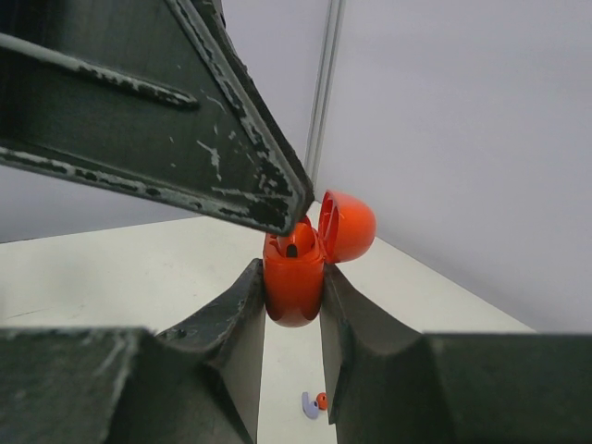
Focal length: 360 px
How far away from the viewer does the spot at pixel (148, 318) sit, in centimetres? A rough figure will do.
47
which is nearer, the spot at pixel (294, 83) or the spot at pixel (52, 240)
spot at pixel (52, 240)
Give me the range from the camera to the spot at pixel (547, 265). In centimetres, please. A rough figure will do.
56
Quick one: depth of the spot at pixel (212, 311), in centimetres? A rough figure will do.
9
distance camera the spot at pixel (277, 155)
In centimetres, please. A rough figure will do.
8
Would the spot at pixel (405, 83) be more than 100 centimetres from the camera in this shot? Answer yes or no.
no
